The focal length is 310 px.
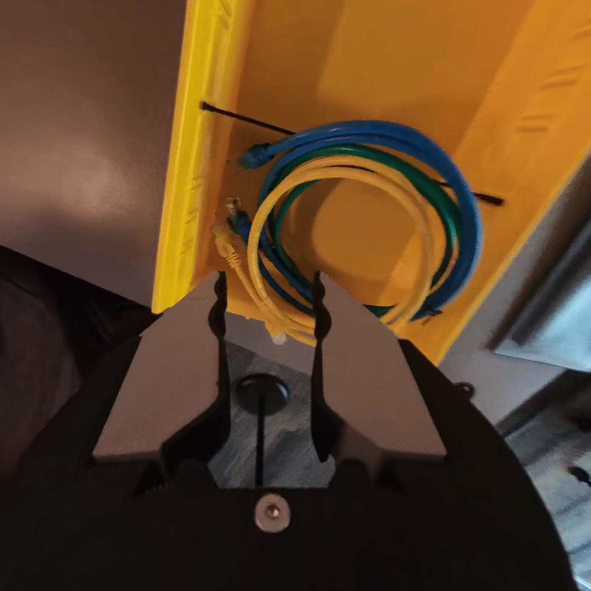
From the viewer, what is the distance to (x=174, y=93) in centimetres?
24.0

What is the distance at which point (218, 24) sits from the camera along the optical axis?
0.168m

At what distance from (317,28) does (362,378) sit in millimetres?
256

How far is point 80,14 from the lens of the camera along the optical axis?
0.216 meters

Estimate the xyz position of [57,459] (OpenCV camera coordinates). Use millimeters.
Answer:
(-48, 33, 56)

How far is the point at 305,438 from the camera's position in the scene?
1524mm

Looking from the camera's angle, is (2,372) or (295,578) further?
(2,372)

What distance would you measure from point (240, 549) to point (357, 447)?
3.1 centimetres

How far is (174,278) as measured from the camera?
222 mm

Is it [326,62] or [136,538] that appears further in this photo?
[326,62]

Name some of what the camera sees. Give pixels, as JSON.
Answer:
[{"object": "green cord", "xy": [399, 163]}, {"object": "blue cord", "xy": [419, 140]}, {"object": "yellow cord", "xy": [253, 240]}]

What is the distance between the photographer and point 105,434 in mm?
61

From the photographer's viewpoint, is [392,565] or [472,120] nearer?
[392,565]

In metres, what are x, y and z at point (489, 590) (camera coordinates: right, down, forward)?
(0.026, 0.041, 0.043)

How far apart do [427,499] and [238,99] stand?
10.82 inches

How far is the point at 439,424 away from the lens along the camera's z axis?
0.071 metres

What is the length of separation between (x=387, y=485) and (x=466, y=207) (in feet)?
0.536

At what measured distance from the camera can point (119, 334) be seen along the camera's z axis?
509mm
